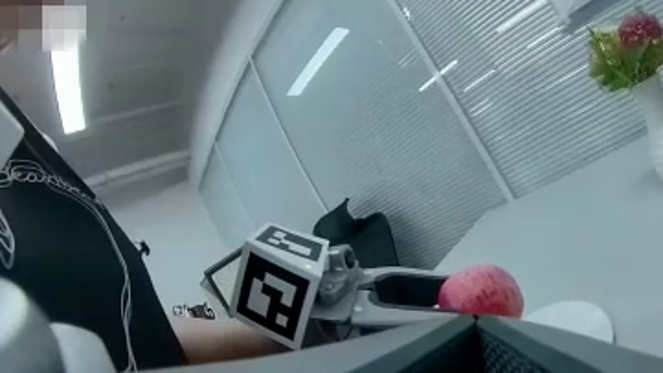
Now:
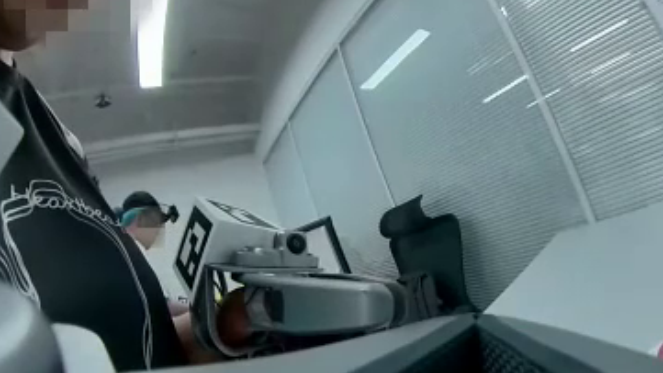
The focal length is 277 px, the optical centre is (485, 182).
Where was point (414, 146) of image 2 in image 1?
[335, 150]
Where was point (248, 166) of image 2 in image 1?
[185, 194]
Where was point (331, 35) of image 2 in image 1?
[244, 48]
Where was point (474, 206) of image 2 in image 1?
[400, 202]
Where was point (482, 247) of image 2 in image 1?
[412, 241]
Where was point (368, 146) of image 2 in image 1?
[293, 156]
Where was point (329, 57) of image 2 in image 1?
[244, 72]
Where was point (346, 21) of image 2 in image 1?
[256, 32]
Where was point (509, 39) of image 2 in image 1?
[409, 32]
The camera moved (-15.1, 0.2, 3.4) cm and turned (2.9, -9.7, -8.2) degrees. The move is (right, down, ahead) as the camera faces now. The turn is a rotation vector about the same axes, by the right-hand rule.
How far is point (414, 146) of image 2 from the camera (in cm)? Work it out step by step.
In image 1: (335, 150)
Lens distortion: too large to triangulate
Depth ≈ 153.4 cm
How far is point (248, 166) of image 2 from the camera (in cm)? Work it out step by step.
In image 1: (185, 194)
Lens distortion: too large to triangulate
Depth ≈ 290.5 cm
